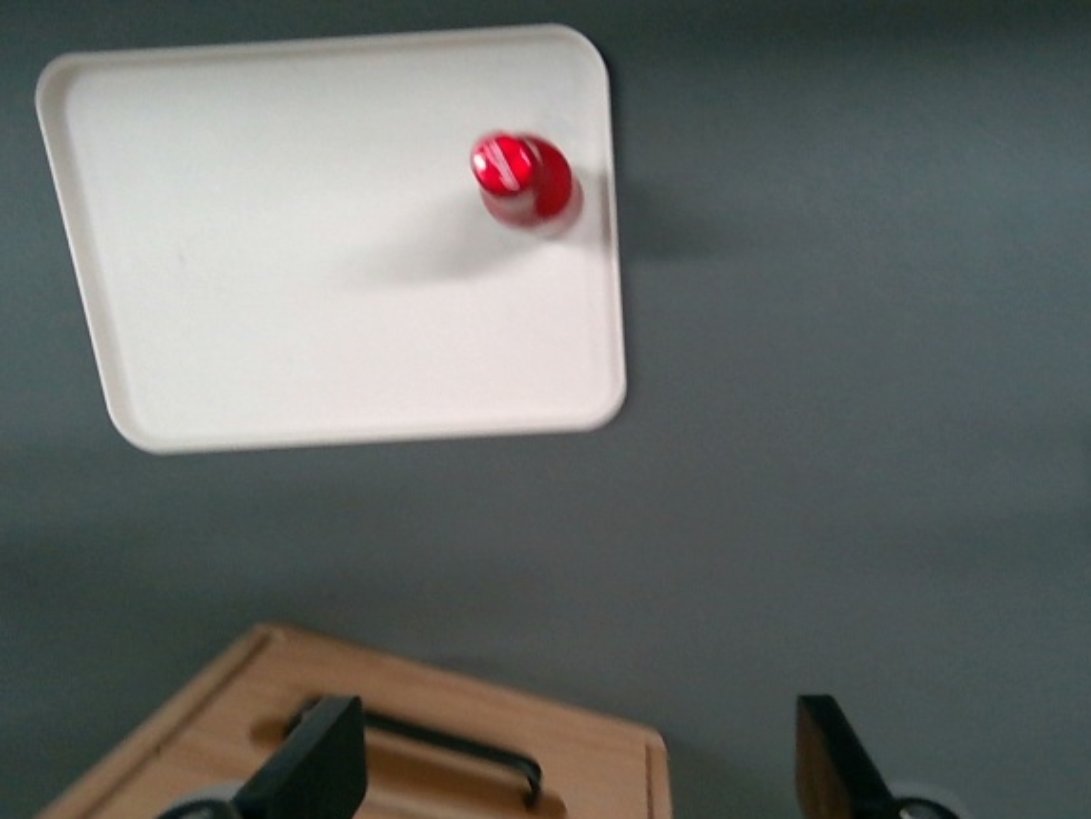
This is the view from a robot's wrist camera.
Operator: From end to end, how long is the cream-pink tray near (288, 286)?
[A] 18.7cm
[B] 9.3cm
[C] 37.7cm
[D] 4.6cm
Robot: C
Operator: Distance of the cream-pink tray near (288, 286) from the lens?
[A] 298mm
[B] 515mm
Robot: B
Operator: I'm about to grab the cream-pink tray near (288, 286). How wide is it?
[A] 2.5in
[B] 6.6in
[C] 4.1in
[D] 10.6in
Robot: D
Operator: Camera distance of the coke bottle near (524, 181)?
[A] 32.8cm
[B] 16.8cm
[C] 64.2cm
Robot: A
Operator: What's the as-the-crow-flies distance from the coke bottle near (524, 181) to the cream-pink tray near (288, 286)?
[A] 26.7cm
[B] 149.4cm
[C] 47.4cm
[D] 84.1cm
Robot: A
